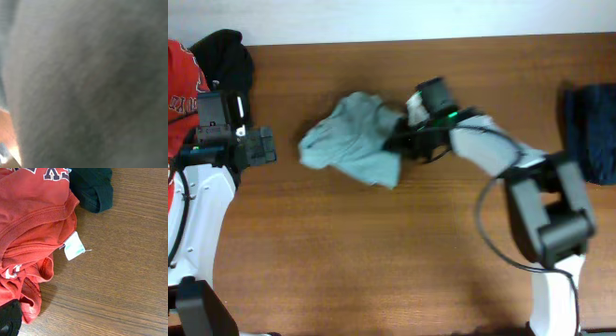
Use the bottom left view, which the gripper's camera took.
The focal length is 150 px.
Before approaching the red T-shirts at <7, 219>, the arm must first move 111mm to the left and 26mm up.
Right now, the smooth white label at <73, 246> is 160mm from the gripper tips.
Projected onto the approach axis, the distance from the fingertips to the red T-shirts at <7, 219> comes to 118mm.
